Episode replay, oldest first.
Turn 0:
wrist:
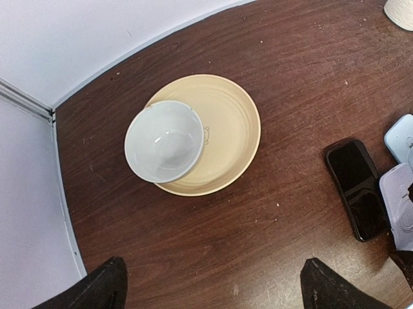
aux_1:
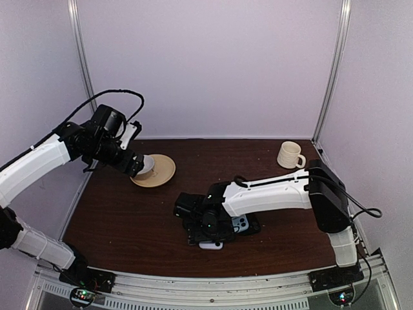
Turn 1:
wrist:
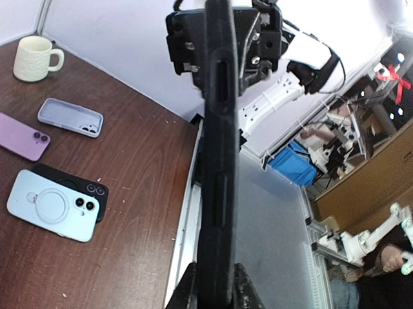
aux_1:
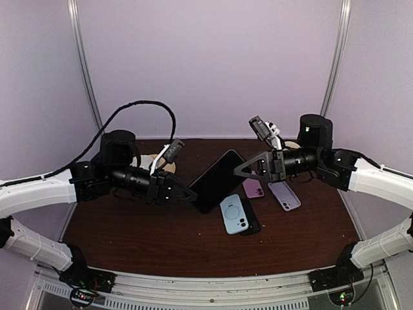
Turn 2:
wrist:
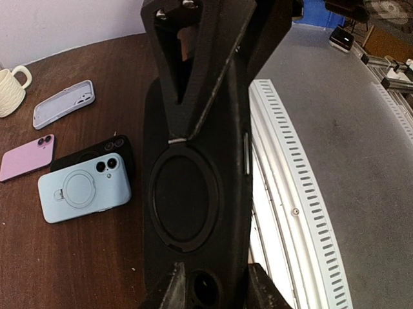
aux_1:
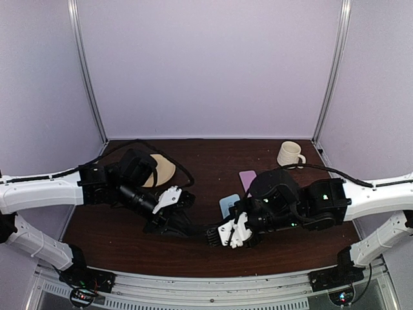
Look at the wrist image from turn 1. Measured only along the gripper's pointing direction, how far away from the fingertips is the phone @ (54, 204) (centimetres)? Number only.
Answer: 15.5
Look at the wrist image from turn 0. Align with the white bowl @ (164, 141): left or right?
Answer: left
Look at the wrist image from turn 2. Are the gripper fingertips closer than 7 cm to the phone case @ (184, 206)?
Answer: Yep.
